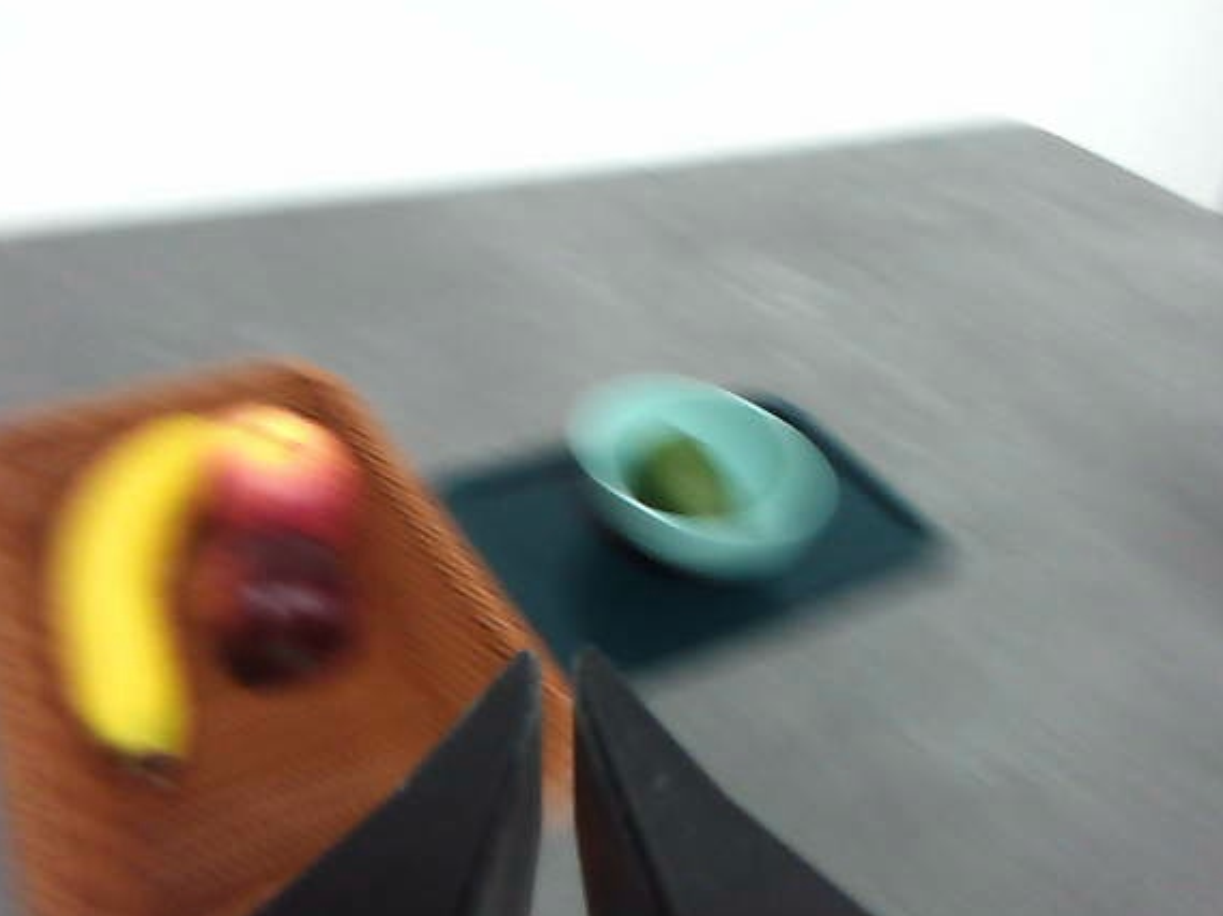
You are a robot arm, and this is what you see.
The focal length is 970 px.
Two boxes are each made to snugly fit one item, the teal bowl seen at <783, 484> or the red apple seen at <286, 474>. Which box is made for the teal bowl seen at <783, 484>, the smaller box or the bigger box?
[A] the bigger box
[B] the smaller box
A
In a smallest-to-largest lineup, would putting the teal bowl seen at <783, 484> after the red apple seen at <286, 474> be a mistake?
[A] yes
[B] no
B
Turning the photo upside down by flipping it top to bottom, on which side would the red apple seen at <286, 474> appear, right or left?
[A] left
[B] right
A
